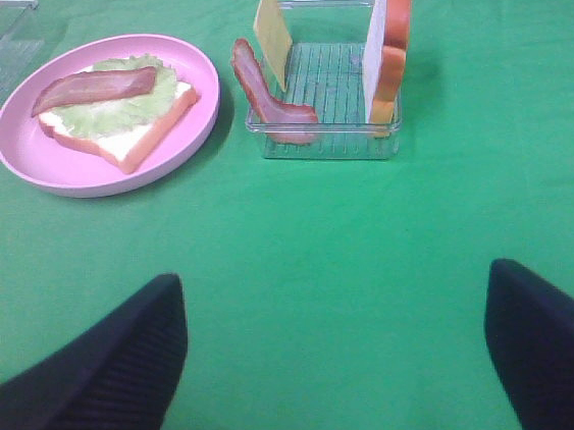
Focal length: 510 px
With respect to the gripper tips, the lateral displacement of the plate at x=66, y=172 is 231 mm to the left.
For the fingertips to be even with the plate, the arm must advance 341 mm.
